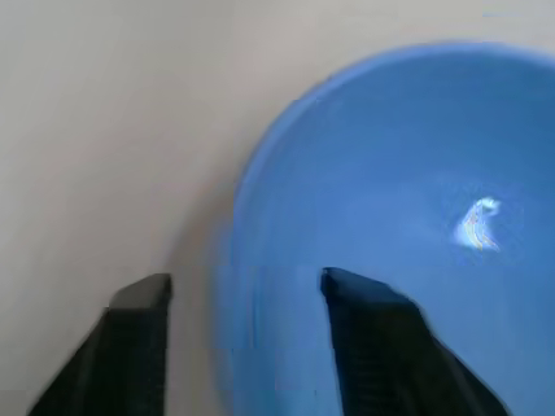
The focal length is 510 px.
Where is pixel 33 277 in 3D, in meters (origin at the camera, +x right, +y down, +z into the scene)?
(-0.066, 0.019, 0.132)

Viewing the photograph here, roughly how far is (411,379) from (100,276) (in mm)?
96

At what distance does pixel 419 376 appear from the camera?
66 millimetres

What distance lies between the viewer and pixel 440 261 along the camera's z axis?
151mm

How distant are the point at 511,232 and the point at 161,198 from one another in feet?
0.338

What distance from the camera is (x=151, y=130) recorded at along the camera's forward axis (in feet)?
0.514

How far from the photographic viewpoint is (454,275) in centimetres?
15.2

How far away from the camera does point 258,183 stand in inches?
3.90

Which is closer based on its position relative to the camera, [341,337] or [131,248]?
[341,337]

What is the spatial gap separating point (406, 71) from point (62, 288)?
10.2 centimetres

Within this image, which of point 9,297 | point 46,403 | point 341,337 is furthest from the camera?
point 9,297

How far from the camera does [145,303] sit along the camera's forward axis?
77mm

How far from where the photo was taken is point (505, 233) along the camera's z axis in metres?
0.156

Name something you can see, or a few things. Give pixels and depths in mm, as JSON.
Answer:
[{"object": "bowl", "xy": [494, 258], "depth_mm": 156}]

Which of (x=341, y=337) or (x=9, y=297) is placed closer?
(x=341, y=337)

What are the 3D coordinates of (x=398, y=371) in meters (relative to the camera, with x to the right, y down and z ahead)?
(0.016, 0.022, 0.068)

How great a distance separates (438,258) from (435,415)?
0.093 metres

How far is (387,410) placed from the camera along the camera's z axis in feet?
0.231
